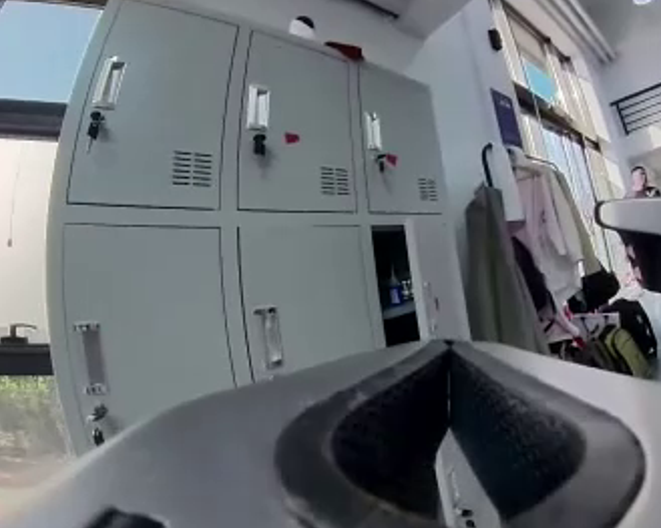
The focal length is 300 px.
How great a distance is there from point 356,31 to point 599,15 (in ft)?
21.54

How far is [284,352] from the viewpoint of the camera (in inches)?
23.48

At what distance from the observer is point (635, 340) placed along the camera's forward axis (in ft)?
4.44

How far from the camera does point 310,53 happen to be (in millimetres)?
659

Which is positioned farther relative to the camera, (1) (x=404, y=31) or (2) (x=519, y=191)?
(1) (x=404, y=31)

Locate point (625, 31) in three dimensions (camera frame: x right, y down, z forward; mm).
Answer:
(5341, -4445, 2794)

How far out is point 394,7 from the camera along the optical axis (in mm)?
1308

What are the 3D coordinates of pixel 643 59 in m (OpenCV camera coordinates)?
(5.525, -3.717, 2.705)

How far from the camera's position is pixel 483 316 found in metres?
1.17

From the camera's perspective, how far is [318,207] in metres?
0.65

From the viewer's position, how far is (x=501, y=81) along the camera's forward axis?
1.78m

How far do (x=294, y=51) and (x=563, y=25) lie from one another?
18.027 ft

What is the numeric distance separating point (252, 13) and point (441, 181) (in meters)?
1.09

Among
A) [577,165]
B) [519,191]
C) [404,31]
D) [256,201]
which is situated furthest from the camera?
[577,165]

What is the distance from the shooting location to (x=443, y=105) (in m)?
1.47

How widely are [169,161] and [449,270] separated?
701 millimetres

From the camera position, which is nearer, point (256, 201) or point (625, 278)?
point (256, 201)

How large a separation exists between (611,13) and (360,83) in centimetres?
713.9

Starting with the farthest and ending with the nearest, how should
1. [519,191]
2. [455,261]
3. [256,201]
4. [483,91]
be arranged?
[483,91] → [519,191] → [455,261] → [256,201]

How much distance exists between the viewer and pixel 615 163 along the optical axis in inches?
130.07

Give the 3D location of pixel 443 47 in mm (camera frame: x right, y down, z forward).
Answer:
(637, -1400, 1543)

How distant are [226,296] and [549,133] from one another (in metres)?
3.77
